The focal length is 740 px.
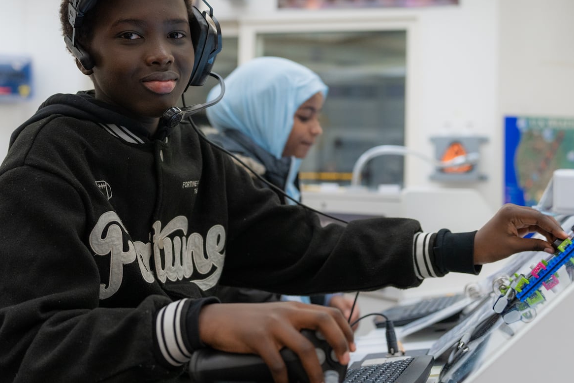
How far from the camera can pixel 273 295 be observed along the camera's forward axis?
1912mm

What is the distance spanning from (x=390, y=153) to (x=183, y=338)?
361cm

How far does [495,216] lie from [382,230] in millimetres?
175

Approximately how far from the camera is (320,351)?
1.98 feet

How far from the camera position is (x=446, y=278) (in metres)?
2.37

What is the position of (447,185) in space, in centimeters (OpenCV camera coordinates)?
(87, -3, 400)

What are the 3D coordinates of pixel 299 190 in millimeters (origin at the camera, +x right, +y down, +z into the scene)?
(39, -2, 2399)

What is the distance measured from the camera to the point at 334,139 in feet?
14.1

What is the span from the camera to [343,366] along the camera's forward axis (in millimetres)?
600

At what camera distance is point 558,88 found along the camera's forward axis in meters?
4.05

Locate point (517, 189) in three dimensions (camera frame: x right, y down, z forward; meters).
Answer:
(1.24, -0.01, 3.97)

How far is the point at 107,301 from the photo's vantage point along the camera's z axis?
0.87 m

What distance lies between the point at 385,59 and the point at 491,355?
3.66 m

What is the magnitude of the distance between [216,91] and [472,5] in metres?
1.53

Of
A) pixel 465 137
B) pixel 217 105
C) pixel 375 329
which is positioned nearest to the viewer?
pixel 375 329

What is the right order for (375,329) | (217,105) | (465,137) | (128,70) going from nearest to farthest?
1. (128,70)
2. (375,329)
3. (217,105)
4. (465,137)

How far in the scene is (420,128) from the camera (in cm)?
404

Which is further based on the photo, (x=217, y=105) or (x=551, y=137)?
(x=551, y=137)

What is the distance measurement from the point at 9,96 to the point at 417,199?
7.08ft

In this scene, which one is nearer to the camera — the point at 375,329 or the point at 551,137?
the point at 375,329

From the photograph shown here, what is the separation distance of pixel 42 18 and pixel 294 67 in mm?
2017

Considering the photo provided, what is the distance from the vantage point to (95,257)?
0.84m

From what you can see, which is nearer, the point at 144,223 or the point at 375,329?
the point at 144,223
